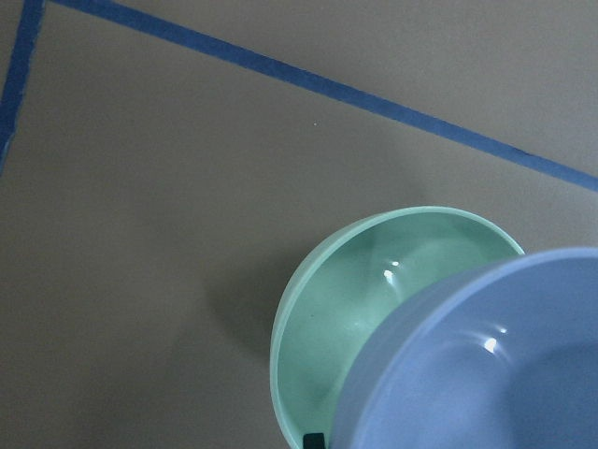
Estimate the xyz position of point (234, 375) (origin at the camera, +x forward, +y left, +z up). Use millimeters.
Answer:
(259, 38, -89)

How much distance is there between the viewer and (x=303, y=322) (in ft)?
0.785

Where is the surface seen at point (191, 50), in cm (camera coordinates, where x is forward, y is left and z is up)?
(23.1, 5.7, 9.4)

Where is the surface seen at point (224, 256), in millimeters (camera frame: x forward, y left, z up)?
(249, 43, -17)

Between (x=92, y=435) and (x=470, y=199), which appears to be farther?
(x=470, y=199)

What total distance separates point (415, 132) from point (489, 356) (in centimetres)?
13.9

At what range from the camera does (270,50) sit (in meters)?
0.240

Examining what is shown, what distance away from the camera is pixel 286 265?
0.848 feet

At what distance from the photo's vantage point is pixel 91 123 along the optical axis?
0.734ft

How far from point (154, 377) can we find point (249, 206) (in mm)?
112

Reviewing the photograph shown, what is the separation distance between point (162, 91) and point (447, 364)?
194 millimetres

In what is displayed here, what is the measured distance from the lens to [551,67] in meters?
0.282

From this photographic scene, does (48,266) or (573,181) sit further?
(573,181)

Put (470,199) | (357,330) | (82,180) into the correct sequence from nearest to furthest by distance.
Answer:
(82,180), (357,330), (470,199)

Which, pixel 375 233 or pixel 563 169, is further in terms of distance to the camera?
pixel 563 169

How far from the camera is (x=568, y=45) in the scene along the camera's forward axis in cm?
28.3

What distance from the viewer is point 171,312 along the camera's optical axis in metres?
0.245

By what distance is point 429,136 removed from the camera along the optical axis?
269 millimetres

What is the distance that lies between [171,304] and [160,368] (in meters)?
0.038

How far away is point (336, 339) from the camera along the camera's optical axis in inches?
9.79

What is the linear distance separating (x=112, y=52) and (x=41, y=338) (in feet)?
0.507

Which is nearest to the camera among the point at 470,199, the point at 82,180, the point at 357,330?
the point at 82,180

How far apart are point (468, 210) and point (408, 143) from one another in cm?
6.1
